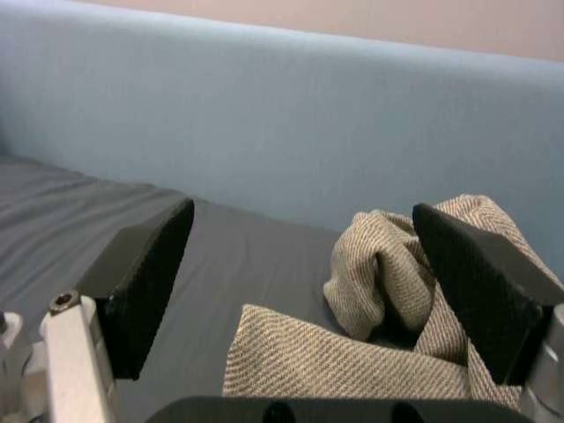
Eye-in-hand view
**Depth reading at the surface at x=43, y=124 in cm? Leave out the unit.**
88

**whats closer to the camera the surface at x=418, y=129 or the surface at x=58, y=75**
surface at x=418, y=129

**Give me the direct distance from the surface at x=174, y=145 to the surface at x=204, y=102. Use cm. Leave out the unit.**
13

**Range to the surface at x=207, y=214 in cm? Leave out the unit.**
68

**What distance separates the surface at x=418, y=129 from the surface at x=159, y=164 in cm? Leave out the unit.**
71

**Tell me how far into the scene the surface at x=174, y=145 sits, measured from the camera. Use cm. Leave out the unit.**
82

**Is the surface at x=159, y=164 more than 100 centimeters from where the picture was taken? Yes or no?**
No.

